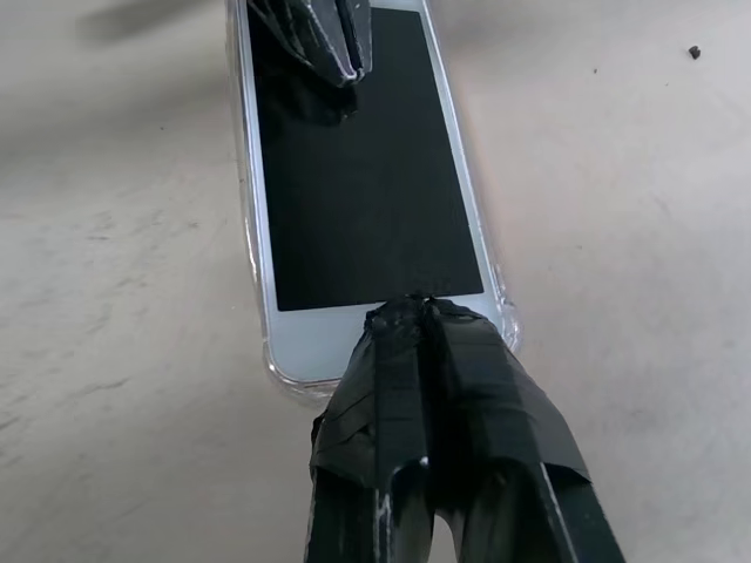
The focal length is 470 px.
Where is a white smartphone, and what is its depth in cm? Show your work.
Pixel: (360, 210)
Edge pixels: (242, 200), (464, 153)
Size in pixels = sqrt((464 - 242)**2 + (200 - 153)**2) = 227 px
True size ~ 5.9 cm
Depth = focal length * true size / size in pixels = 470 * 5.9 / 227 = 12.2 cm
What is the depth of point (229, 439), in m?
0.10
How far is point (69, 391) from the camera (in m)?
0.10
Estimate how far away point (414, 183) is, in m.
0.12
